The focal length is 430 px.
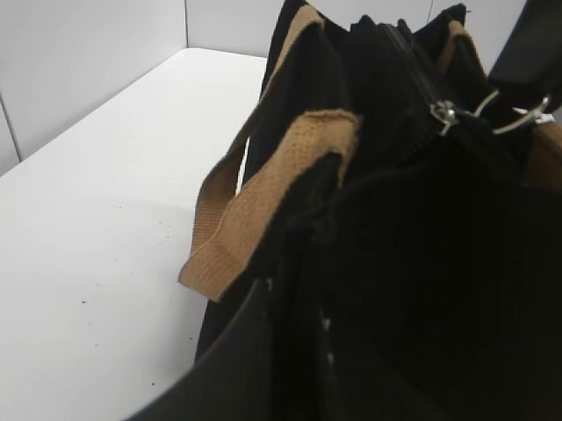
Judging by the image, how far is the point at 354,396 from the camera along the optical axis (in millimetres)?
67

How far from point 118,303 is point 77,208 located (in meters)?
0.104

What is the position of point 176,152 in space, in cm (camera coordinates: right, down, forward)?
(-10.4, -4.5, 41.7)

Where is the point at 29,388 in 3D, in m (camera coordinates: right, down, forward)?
(-0.126, 0.095, 0.215)

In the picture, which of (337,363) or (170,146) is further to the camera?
(170,146)

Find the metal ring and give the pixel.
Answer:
[515,119]

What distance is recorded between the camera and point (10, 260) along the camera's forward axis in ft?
0.919

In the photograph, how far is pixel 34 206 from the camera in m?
0.326

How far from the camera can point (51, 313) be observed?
25.2 cm

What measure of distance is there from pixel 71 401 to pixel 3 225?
153 millimetres

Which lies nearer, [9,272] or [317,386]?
[317,386]

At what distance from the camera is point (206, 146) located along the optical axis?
43.4cm

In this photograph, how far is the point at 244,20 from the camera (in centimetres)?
68.2

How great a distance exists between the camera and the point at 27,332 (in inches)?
9.45

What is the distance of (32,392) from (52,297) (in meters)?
0.062

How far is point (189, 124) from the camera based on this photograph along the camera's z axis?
46.7 centimetres

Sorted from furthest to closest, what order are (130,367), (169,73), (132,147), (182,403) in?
(169,73) > (132,147) > (130,367) > (182,403)

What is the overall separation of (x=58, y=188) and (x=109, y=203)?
46 mm
